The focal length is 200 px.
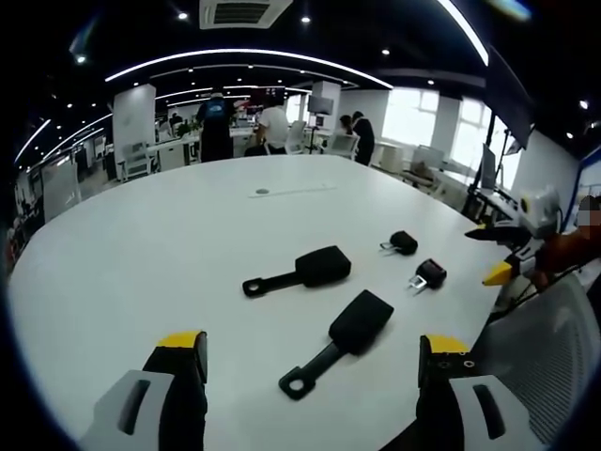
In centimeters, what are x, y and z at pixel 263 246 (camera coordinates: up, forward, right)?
(-0.9, 34.6, -8.1)

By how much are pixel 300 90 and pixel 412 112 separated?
12.177 ft

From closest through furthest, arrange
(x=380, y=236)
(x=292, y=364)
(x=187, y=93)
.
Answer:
(x=292, y=364), (x=380, y=236), (x=187, y=93)

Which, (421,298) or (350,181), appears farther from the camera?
(350,181)

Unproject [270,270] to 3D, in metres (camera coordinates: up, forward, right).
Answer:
(-0.044, 0.299, -0.059)

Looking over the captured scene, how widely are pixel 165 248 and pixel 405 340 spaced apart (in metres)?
0.422

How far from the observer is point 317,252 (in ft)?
0.993

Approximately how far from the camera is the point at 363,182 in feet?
2.515

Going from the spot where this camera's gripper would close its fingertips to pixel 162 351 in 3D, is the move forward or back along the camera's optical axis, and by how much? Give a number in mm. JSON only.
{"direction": "back", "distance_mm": 51}

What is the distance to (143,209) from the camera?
422mm

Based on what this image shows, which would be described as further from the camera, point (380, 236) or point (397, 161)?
point (397, 161)

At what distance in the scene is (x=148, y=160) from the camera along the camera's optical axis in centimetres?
211.2

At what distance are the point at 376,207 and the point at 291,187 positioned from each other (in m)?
0.269

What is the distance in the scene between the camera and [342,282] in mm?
293

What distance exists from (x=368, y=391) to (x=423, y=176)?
10.954 ft

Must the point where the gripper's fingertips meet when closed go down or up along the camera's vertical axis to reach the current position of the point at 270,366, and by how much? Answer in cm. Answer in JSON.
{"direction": "down", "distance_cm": 7.3}

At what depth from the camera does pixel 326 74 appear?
420.8 centimetres

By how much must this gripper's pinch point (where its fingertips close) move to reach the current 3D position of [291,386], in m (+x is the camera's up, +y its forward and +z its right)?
(-0.086, 0.043, -0.021)

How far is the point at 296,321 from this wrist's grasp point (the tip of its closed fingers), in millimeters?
121

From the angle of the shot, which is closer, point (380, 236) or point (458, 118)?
point (380, 236)

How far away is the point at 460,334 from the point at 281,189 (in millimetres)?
579

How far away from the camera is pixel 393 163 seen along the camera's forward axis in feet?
12.256

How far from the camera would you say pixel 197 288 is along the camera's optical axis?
246 millimetres

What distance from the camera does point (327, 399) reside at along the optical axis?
0.150 m

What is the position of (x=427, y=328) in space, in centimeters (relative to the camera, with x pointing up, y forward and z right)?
(-12.3, 22.5, 16.7)

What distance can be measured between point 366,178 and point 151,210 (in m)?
0.846

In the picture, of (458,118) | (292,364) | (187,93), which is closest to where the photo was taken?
(292,364)
